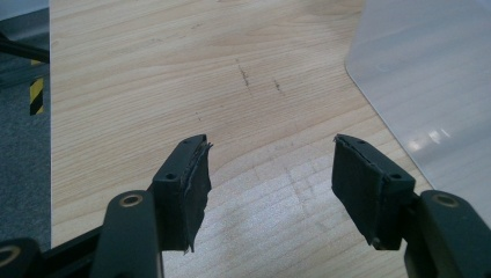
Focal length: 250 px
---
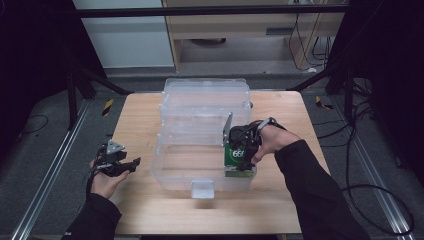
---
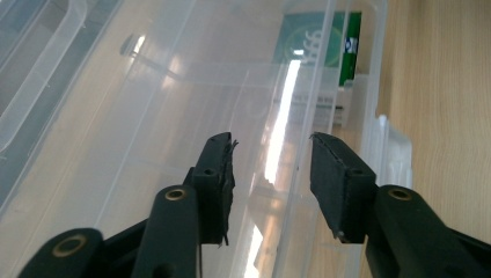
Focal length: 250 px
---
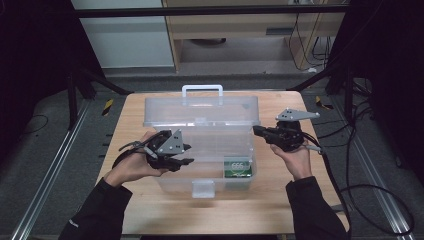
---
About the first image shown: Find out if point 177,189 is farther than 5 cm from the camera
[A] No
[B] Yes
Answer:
B
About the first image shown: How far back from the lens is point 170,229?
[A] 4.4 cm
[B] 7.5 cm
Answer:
B
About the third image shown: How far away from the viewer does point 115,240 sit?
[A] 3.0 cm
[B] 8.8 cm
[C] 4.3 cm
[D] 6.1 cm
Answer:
D
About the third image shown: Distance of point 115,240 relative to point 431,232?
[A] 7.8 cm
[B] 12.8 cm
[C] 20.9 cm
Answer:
A
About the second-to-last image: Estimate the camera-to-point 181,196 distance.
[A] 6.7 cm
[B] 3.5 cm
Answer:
A
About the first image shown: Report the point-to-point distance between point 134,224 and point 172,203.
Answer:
1.4 cm
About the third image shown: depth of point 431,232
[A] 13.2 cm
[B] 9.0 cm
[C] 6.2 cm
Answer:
C
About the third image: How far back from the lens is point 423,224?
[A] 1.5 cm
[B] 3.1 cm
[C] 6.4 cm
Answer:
C
